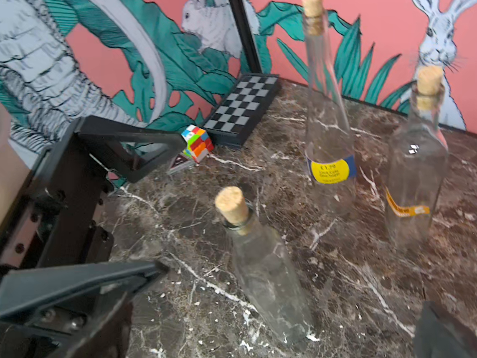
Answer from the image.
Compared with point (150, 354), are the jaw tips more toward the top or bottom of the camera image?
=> Top
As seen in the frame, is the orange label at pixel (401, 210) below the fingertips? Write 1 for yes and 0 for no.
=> 0
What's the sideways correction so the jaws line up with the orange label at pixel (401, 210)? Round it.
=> Right: 17 centimeters
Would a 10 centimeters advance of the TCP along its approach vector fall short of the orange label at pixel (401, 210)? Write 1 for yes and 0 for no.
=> 1
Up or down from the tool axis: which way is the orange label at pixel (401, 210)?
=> Down
